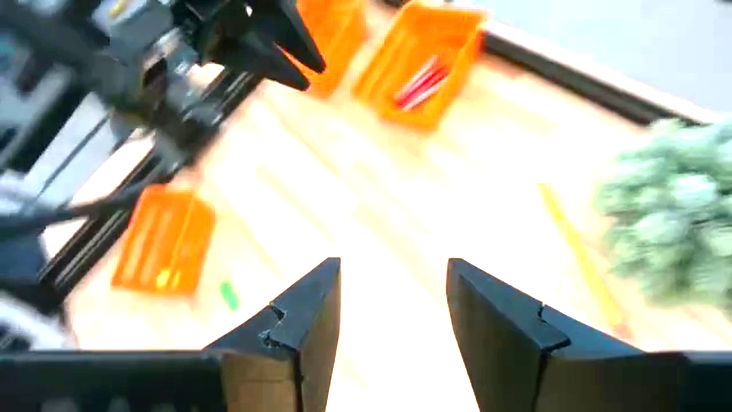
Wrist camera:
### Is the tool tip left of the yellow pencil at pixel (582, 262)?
yes

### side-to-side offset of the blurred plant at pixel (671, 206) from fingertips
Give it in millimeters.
188 millimetres to the right

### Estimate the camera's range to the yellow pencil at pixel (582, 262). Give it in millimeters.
351 millimetres

